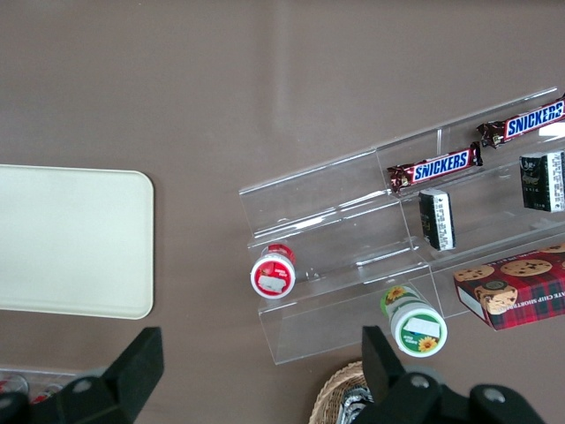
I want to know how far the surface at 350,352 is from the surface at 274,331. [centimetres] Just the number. 15.7
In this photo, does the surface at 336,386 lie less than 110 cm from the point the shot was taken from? yes
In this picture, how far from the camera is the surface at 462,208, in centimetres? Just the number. 55.3
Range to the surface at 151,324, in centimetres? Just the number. 63.5
